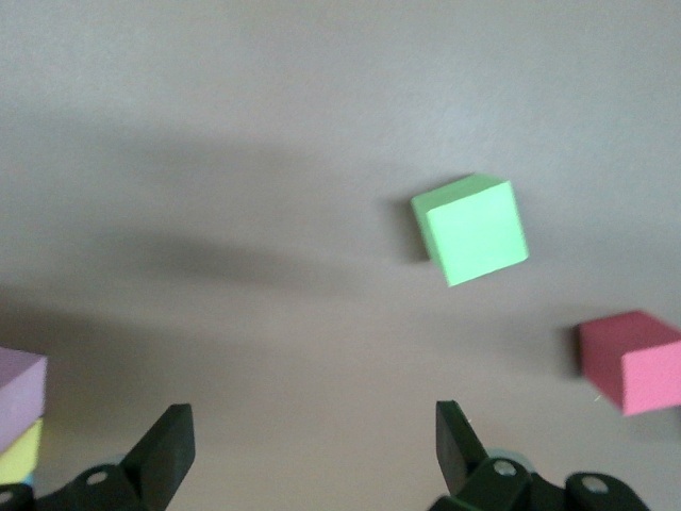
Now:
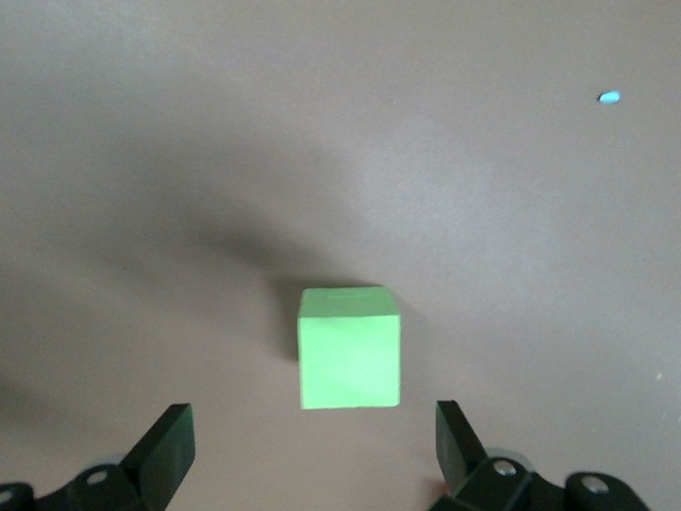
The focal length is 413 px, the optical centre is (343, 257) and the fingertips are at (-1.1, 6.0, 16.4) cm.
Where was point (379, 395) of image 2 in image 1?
[510, 254]
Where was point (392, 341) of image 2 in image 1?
[508, 203]
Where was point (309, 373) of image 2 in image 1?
[446, 255]
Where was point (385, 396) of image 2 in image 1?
[515, 253]
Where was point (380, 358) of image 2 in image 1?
[502, 220]
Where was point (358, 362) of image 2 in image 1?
[485, 231]
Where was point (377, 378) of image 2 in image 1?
[504, 239]
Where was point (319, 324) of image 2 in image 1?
[444, 210]
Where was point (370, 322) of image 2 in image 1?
[486, 193]
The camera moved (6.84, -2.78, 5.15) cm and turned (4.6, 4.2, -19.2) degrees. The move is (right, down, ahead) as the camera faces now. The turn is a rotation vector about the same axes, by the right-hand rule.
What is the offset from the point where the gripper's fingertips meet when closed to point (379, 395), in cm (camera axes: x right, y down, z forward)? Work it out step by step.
Match in image 1: (510, 254)
Lens distortion: small
With the camera's turn undone = (510, 254) rotated by (-4.6, -4.2, 19.2) degrees = (464, 335)
Disparity in x = 464 - 379 = 85 px
Pixels from centre = 464 - 343 = 121 px
Depth = (focal length * move right - pixels from centre * move ahead) / disparity = (413 * 6.84 - 121 * 5.15) / 85 = (2824.92 - 623.15) / 85 = 2201.77 / 85 = 25.9 cm
Right of the camera = (x - centre x) * depth / focal length = (379 - 343) * 25.9 / 413 = 2.3 cm
Down from the camera = (y - centre y) * depth / focal length = (395 - 257) * 25.9 / 413 = 8.7 cm
Offset = (right, down, depth) - fingertips = (2.3, 8.7, 25.9) - (-1.1, 6.0, 16.4) = (3.4, 2.7, 9.5) cm
Would closing now pinch that exact spot? no
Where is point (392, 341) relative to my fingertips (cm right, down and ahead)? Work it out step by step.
Match in image 1: (508, 203)
Lens distortion: small
With the camera's turn undone = (508, 203) rotated by (-4.6, -4.2, 19.2) degrees = (477, 287)
Disparity in x = 477 - 392 = 85 px
Pixels from centre = 477 - 343 = 134 px
Depth = (focal length * move right - pixels from centre * move ahead) / disparity = (413 * 6.84 - 134 * 5.15) / 85 = (2824.92 - 690.1) / 85 = 2134.82 / 85 = 25.1 cm
Right of the camera = (x - centre x) * depth / focal length = (392 - 343) * 25.1 / 413 = 3.0 cm
Down from the camera = (y - centre y) * depth / focal length = (341 - 257) * 25.1 / 413 = 5.1 cm
Offset = (right, down, depth) - fingertips = (3.0, 5.1, 25.1) - (-1.1, 6.0, 16.4) = (4.1, -0.9, 8.7) cm
Would closing now pinch that exact spot? no
